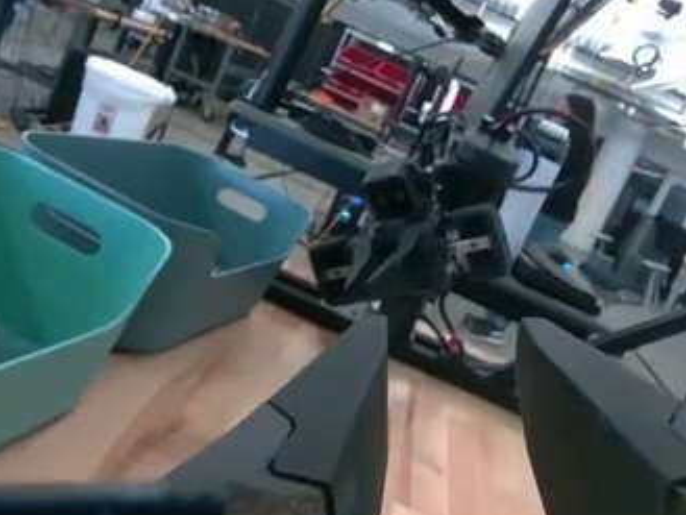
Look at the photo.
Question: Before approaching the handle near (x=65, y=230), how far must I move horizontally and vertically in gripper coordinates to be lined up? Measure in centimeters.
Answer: It's 24.5 centimeters to the left and 11.0 centimeters down in the gripper's frame.

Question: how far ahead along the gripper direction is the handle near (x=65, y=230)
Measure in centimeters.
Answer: Estimated 35.2 centimeters.

